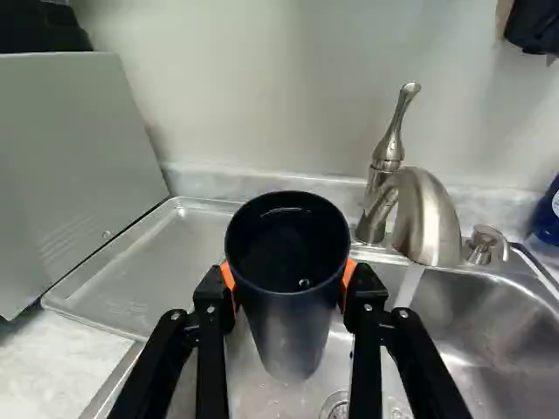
[INFO] straight-line distance the surface at (481, 179) to the surface at (434, 299) (inches): 10
[INFO] tray position in the image: (167, 253)
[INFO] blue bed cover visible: False.
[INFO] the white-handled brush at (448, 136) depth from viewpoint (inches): No white-handled brush visible.
